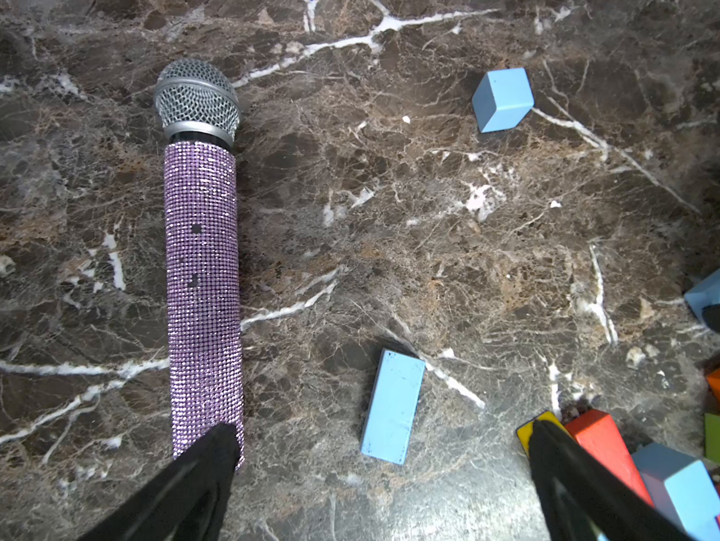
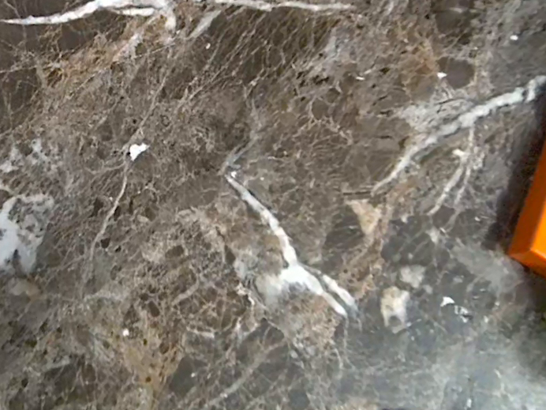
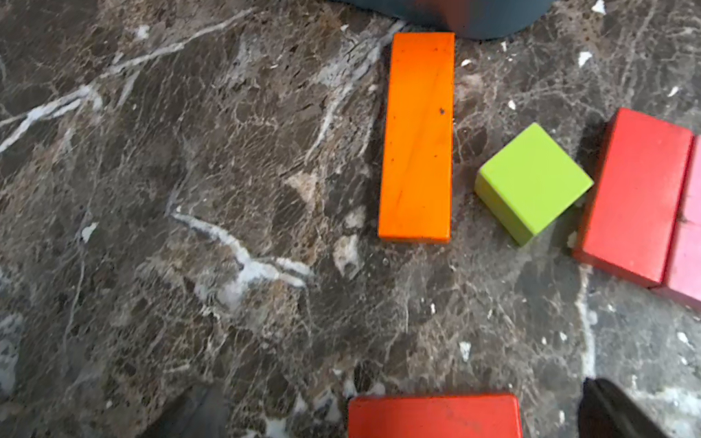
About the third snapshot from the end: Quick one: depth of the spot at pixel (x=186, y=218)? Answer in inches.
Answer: 7.1 inches
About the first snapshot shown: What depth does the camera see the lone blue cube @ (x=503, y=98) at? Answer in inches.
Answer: 8.4 inches
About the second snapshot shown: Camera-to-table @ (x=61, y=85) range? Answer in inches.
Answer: 8.6 inches
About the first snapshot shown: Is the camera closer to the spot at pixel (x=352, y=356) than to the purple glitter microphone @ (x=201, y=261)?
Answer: nope
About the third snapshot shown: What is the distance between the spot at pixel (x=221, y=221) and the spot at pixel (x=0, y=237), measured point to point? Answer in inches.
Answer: 4.2 inches
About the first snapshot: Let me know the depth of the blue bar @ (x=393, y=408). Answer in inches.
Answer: 7.6 inches
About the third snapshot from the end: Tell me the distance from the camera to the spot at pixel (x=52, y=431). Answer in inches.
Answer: 7.9 inches
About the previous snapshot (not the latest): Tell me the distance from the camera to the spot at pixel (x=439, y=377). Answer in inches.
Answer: 9.4 inches
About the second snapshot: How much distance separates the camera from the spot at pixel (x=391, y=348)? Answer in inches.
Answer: 9.3 inches
